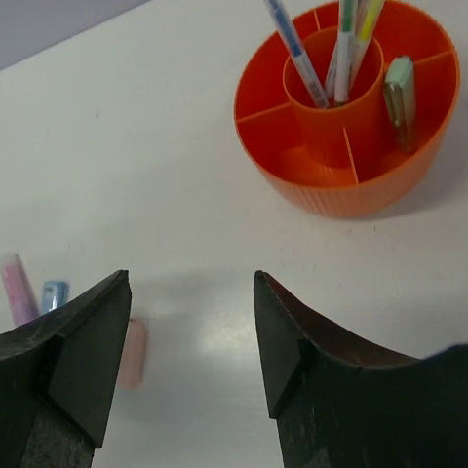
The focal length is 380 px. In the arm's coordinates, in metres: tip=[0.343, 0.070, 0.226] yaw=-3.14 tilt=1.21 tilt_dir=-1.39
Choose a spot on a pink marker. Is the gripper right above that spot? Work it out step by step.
Pink marker: pixel (24, 311)
Going straight down, the gripper lands at: (301, 318)
Gap right in the picture ≈ -0.310 m
Gap up in the picture ≈ 0.015 m
Picture right, in the arm's axes = (cos(yaw), sin(yaw)) = (cos(-3.14), sin(-3.14)) = (-1.000, -0.002)
Picture up, in the arm's axes = (-sin(yaw), cos(yaw)) = (0.002, -1.000)
Move = gap right × picture right + gap up × picture up = -0.310 × (-1.000, -0.002) + 0.015 × (0.002, -1.000) = (0.310, -0.014) m
New position = tip + move = (0.343, 0.070) + (0.310, -0.014) = (0.653, 0.056) m
Distance to move = √(0.310² + (-0.014)²) = 0.310 m
Lined up (within 0.02 m)? 0.310 ≥ 0.02, so no
